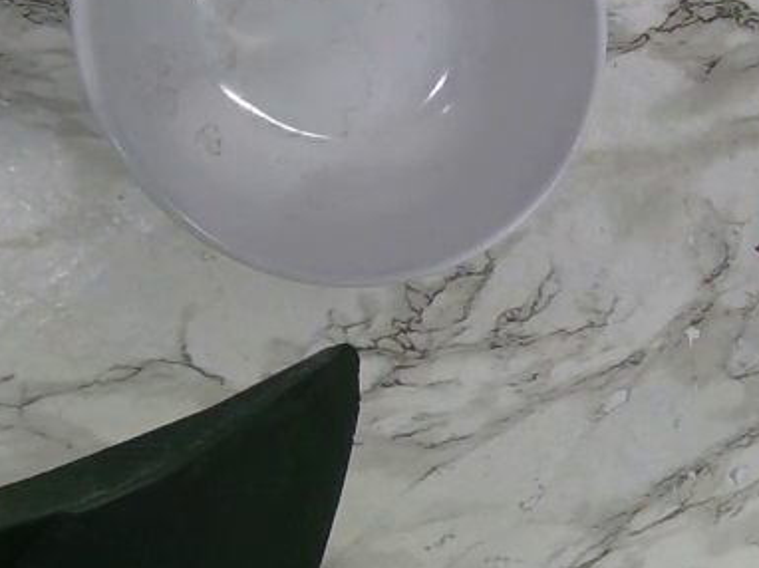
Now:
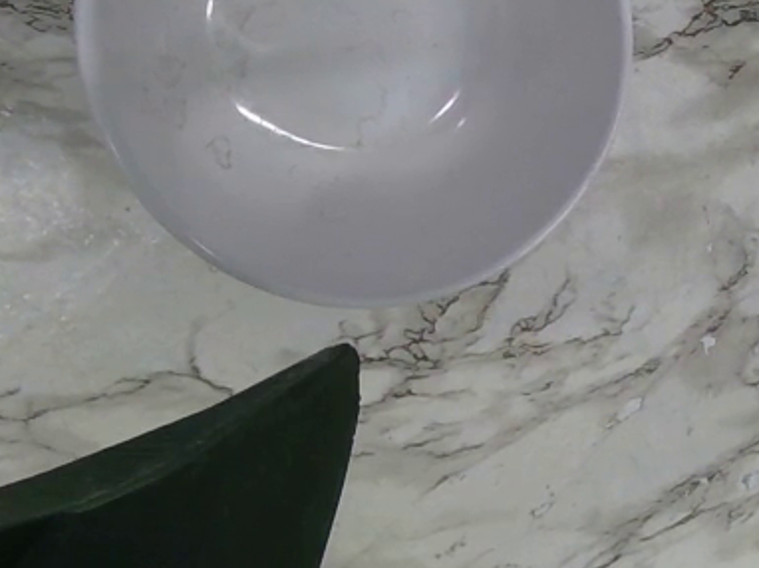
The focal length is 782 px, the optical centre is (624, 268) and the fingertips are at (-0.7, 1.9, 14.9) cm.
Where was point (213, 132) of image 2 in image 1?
[203, 120]
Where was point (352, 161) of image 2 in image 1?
[339, 150]
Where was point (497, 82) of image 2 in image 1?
[478, 74]
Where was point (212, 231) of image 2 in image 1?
[203, 218]
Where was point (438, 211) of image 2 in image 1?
[421, 197]
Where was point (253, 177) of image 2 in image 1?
[243, 165]
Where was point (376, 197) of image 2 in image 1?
[362, 184]
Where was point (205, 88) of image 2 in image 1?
[196, 77]
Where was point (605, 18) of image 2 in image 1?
[580, 13]
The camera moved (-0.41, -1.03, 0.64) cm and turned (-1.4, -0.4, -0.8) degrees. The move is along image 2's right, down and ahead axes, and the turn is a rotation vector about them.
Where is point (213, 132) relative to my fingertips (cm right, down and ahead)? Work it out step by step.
Match in image 1: (203, 120)
Lens distortion: small
Without the rotation = (203, 120) rotated by (1.4, 0.4, 0.8) degrees = (210, 95)
Shift in y = 95 - 132 = -37 px
Pixels from centre = 95 - 268 = -173 px
Depth = (focal length * move down - pixels from centre * move ahead) / shift = (782 * (-1.03) - (-173) * 0.64) / (-37) = (-805.46 - (-110.72)) / (-37) = -694.74 / (-37) = 18.8 cm
Right of the camera = (x - centre x) * depth / focal length = (213 - 624) * 18.8 / 782 = -9.9 cm
Down from the camera = (y - centre y) * depth / focal length = (132 - 268) * 18.8 / 782 = -3.3 cm
From the fingertips = (right, down, depth) - fingertips = (-9.9, -3.3, 18.8) - (-0.7, 1.9, 14.9) = (-9.2, -5.2, 3.9) cm
Between the fingers? no
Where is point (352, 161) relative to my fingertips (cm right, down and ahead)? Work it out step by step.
Match in image 1: (339, 150)
Lens distortion: small
Without the rotation = (339, 150) rotated by (1.4, 0.4, 0.8) degrees = (346, 127)
Shift in y = 127 - 161 = -34 px
Pixels from centre = 127 - 268 = -141 px
Depth = (focal length * move down - pixels from centre * move ahead) / shift = (782 * (-1.03) - (-141) * 0.64) / (-34) = (-805.46 - (-90.24)) / (-34) = -715.22 / (-34) = 21.0 cm
Right of the camera = (x - centre x) * depth / focal length = (352 - 624) * 21.0 / 782 = -7.3 cm
Down from the camera = (y - centre y) * depth / focal length = (161 - 268) * 21.0 / 782 = -2.9 cm
From the fingertips = (right, down, depth) - fingertips = (-7.3, -2.9, 21.0) - (-0.7, 1.9, 14.9) = (-6.6, -4.8, 6.1) cm
Between the fingers? no
